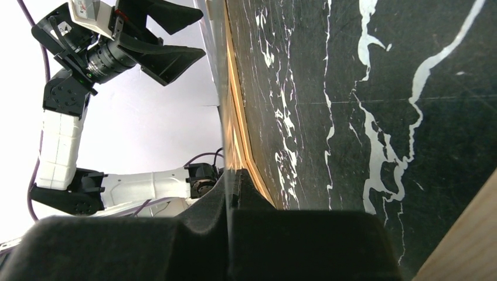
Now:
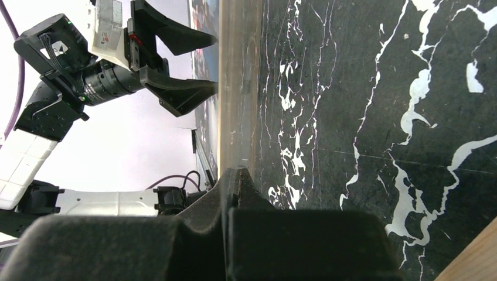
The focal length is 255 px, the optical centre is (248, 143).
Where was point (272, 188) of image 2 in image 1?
[276, 154]
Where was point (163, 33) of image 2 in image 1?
[153, 12]
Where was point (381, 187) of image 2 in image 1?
[355, 137]
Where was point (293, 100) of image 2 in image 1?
[272, 54]
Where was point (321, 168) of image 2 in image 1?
[305, 125]
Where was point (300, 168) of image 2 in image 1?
[291, 129]
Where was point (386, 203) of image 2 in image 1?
[361, 155]
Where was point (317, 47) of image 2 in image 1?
out of view
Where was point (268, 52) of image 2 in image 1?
[245, 5]
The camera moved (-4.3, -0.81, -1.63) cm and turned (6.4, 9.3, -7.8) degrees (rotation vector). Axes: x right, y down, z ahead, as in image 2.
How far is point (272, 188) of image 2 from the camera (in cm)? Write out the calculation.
In image 1: (276, 154)
Lens distortion: small
Corrected for the turn = (276, 154) rotated by (-6.4, -9.3, 7.8) degrees = (231, 184)
Parallax in x = 231 − 272 = -41 px
Pixels from centre = 231 − 248 = -17 px
Depth = (focal length × move right − pixels from centre × move ahead) / parallax = (255 × (-4.3) − (-17) × (-1.63)) / (-41) = (-1096.5 − 27.71) / (-41) = -1124.21 / (-41) = 27.4 cm
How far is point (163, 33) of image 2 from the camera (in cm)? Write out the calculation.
In image 1: (153, 12)
Lens distortion: small
Corrected for the turn = (153, 12) rotated by (-6.4, -9.3, 7.8) degrees = (127, 24)
Parallax in x = 127 − 163 = -36 px
Pixels from centre = 127 − 248 = -121 px
Depth = (focal length × move right − pixels from centre × move ahead) / parallax = (255 × (-4.3) − (-121) × (-1.63)) / (-36) = (-1096.5 − 197.23) / (-36) = -1293.73 / (-36) = 35.9 cm
